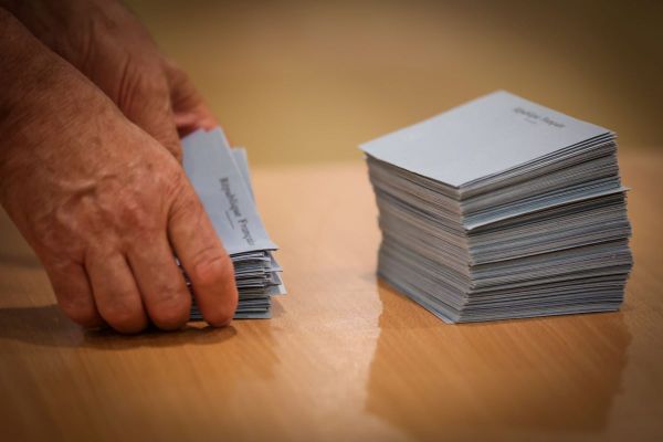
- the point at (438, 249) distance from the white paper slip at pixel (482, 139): 6.7 centimeters
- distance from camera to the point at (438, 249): 76.2 centimeters
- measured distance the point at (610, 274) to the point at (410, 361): 13.0 centimeters
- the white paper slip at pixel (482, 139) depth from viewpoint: 77.5 centimeters
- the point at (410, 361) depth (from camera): 69.4 centimeters
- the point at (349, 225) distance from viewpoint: 95.0 centimeters
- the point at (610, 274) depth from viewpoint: 74.7 centimeters
